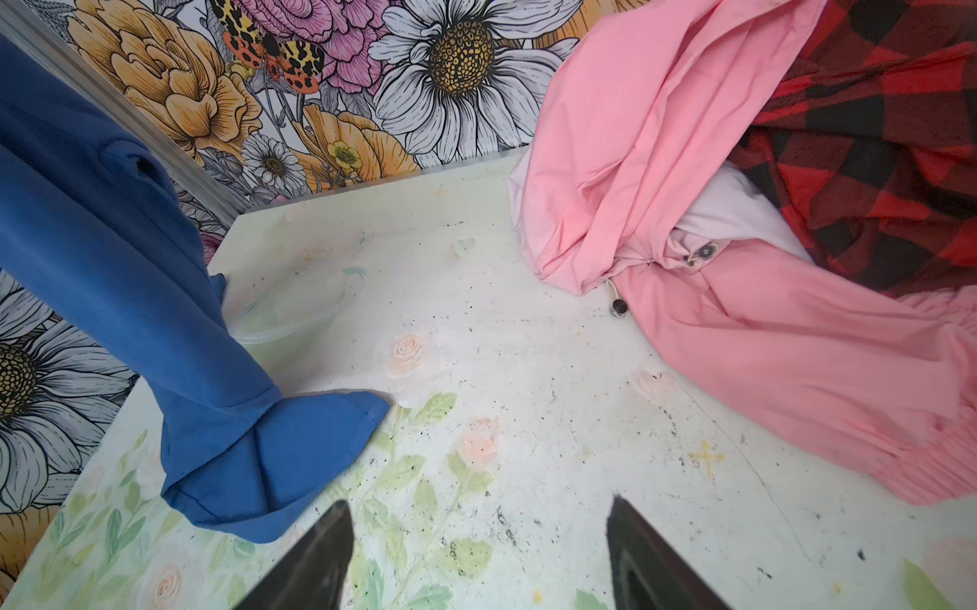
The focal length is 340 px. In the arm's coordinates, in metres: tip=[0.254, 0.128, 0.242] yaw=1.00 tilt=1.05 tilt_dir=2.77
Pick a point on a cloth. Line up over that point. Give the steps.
Cloth: pixel (99, 240)
Going straight down, the gripper lands at: (569, 535)
Error right in the image ≈ -0.268 m
Error up in the image ≈ 0.165 m
Image right, in the arm's axes = (cos(yaw), sin(yaw)) = (cos(1.00), sin(1.00)) = (0.540, 0.841)
Image up, in the arm's axes = (-sin(yaw), cos(yaw)) = (-0.841, 0.540)
Move = error right * image right + error up * image up = -0.268 * (0.540, 0.841) + 0.165 * (-0.841, 0.540) = (-0.283, -0.136) m
New position = tip + move = (0.254, 0.128) + (-0.283, -0.136) = (-0.029, -0.008) m
Distance to move = sqrt((-0.283)^2 + (-0.136)^2) = 0.314 m
Lined up to begin with (within 0.02 m)? 0.314 >= 0.02, so no
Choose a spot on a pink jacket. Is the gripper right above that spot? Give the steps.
Pink jacket: pixel (842, 365)
Going straight down, the gripper lands at: (569, 535)
Error right in the image ≈ 0.195 m
Error up in the image ≈ 0.086 m
Image right, in the arm's axes = (cos(yaw), sin(yaw)) = (cos(1.00), sin(1.00)) = (0.540, 0.841)
Image up, in the arm's axes = (-sin(yaw), cos(yaw)) = (-0.841, 0.540)
Move = error right * image right + error up * image up = 0.195 * (0.540, 0.841) + 0.086 * (-0.841, 0.540) = (0.033, 0.210) m
New position = tip + move = (0.254, 0.128) + (0.033, 0.210) = (0.287, 0.338) m
Distance to move = sqrt(0.033^2 + 0.210^2) = 0.213 m
Lined up (within 0.02 m)? 0.213 >= 0.02, so no
